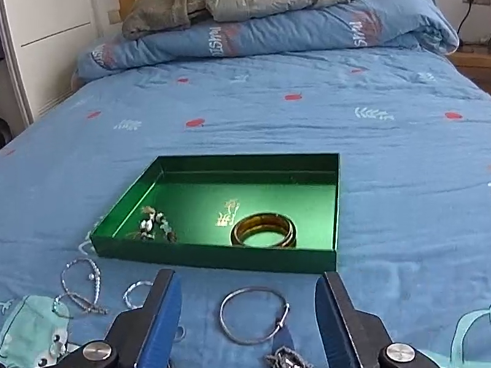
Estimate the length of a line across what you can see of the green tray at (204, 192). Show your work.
Real span ≈ 30.7 cm
Edges: (108, 213), (337, 213)
Span in pixels = 337 − 108 = 229 px
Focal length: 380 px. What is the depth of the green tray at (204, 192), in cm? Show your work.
Distance = focal length × real span / span in pixels = 380 × 30.7 / 229 = 50.9 cm
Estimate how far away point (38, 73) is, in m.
1.528
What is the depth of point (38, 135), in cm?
95.9
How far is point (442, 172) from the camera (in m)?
0.533
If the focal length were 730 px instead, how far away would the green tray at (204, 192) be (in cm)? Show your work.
Distance = focal length × real span / span in pixels = 730 × 30.7 / 229 = 97.9 cm
